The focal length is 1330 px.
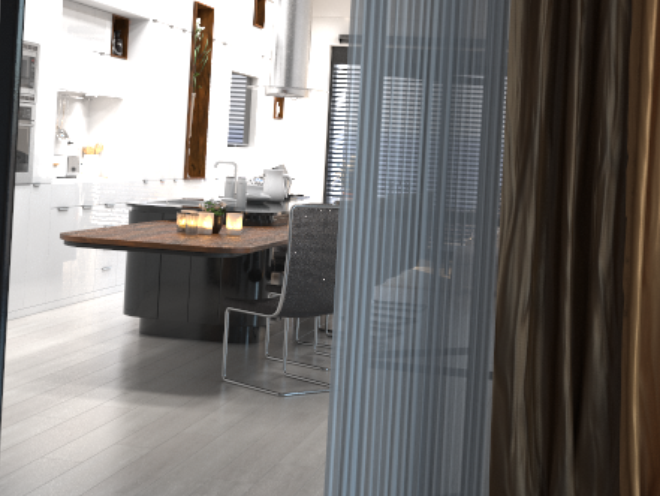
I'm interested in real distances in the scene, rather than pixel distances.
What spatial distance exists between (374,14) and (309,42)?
284 inches

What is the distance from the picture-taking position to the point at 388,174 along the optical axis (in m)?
4.35

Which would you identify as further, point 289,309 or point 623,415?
point 289,309

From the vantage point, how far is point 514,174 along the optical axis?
4.13 metres

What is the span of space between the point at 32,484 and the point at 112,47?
22.8 ft

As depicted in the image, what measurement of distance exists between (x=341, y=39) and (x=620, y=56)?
13319 millimetres

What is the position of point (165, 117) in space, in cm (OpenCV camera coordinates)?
(-153, -121, 1224)

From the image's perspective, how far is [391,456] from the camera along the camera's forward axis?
4.42 m

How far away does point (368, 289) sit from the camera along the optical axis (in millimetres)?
4410

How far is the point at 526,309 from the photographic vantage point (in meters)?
4.14

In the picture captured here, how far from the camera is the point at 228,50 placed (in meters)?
14.1

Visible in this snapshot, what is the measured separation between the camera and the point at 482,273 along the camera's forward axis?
4335 mm

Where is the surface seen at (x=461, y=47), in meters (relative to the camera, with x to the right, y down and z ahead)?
(0.43, -0.65, 4.30)

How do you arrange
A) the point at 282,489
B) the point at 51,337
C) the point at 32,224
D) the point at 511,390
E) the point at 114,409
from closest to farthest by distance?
the point at 511,390
the point at 282,489
the point at 114,409
the point at 51,337
the point at 32,224

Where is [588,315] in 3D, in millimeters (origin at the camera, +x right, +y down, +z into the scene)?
(796, 204, 4178)

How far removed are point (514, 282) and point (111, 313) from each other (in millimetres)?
6204

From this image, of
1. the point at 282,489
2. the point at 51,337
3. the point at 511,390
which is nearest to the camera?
the point at 511,390

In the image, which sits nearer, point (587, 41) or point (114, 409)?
point (587, 41)

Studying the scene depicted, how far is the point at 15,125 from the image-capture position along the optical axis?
488 cm

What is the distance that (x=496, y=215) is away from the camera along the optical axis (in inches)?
170

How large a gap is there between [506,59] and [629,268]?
29.9 inches

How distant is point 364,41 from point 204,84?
9277mm

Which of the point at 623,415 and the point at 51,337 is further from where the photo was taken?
the point at 51,337
